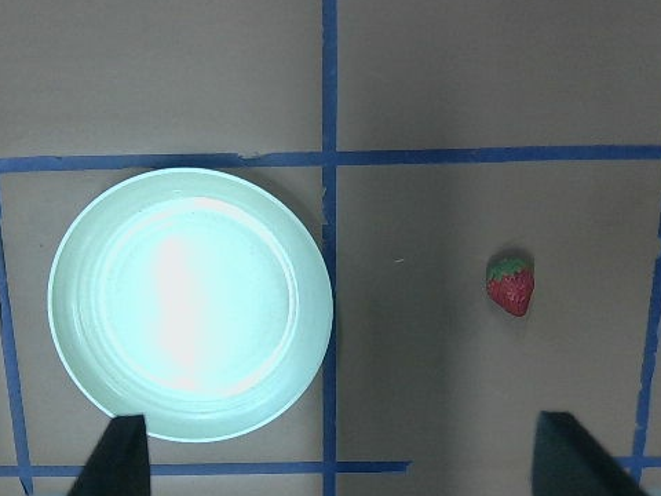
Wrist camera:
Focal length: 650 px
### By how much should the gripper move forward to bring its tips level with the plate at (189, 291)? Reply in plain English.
In the gripper's forward direction, the gap from the tips to the plate at (189, 291) measures 0.302 m.

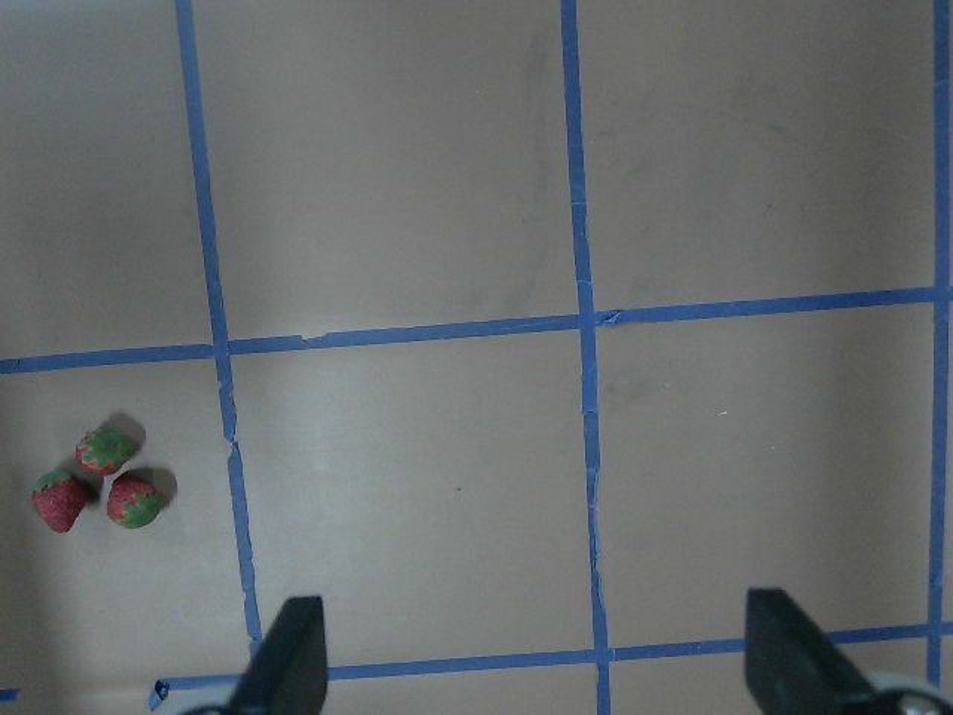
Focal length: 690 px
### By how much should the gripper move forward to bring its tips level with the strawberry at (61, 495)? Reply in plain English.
In the gripper's forward direction, the gap from the tips to the strawberry at (61, 495) measures 0.280 m.

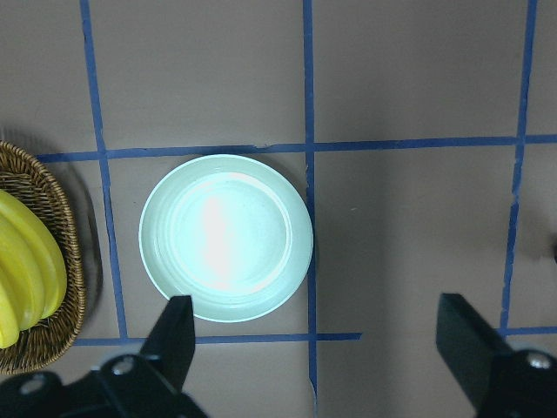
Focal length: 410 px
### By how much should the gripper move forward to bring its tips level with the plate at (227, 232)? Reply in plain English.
In the gripper's forward direction, the gap from the tips to the plate at (227, 232) measures 0.314 m.

